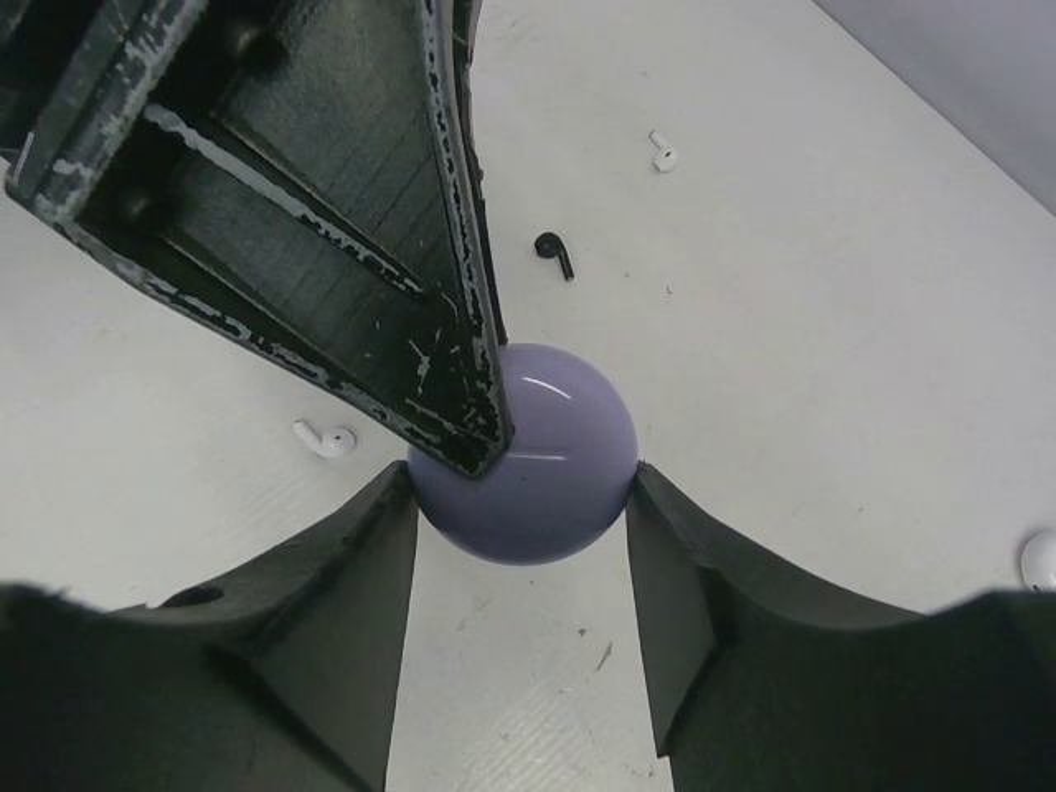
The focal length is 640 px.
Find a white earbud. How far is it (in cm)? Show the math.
Pixel: (335, 444)
Opposite edges: (297, 436), (355, 445)
Apparent size = sqrt((355 - 297)**2 + (445 - 436)**2) = 59 px
True size ~ 3.0 cm
Depth = focal length * true size / apparent size = 640 * 3.0 / 59 = 32.5 cm
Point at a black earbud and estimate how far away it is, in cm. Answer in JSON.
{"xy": [548, 246], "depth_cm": 38.8}
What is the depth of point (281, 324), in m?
0.114
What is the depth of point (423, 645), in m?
0.311
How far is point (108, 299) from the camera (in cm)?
34.4
